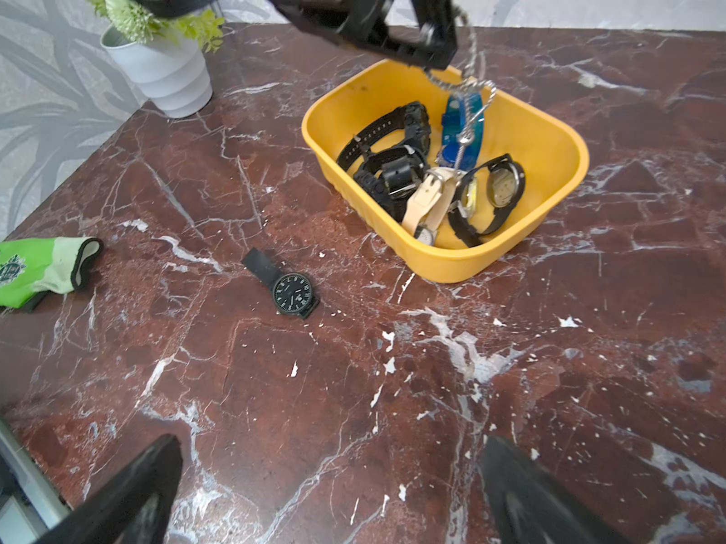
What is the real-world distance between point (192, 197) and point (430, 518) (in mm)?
411

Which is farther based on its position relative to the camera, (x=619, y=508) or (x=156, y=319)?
(x=156, y=319)

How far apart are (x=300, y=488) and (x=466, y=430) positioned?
5.07 inches

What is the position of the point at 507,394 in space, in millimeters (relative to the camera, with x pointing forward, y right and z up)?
(241, 105, -85)

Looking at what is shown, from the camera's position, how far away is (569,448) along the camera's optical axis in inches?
8.76

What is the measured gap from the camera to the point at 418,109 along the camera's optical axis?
0.325 meters

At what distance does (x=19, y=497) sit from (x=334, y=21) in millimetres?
425

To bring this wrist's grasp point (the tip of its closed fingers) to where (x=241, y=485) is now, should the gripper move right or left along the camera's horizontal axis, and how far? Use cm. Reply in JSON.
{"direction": "left", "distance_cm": 8.5}

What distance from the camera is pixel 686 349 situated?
0.245 m

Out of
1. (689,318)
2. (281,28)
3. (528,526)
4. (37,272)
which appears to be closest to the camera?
(528,526)

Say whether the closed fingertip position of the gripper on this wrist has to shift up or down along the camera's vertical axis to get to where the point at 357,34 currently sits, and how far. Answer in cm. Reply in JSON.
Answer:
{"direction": "up", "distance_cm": 15.2}

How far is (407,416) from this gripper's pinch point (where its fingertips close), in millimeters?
161

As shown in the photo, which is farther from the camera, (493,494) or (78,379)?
(78,379)

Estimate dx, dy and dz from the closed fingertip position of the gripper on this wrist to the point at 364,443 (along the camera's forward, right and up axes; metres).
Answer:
(0.140, 0.010, -0.071)

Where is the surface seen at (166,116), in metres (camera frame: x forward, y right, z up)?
(0.497, -0.341, 0.251)

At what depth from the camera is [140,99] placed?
59.2 cm

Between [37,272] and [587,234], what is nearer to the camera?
[587,234]

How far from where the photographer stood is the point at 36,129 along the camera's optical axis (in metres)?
0.463

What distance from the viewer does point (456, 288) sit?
286mm

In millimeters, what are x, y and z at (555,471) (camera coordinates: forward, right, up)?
(217, 125, -123)

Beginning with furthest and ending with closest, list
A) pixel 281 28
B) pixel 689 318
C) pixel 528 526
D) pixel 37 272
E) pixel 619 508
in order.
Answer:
pixel 281 28
pixel 37 272
pixel 689 318
pixel 619 508
pixel 528 526

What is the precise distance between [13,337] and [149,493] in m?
0.438

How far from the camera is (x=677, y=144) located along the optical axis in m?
0.331

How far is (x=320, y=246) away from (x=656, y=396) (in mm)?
283

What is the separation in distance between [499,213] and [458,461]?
7.97 inches

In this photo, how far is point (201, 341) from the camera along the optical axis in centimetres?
29.0

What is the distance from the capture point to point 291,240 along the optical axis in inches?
13.20
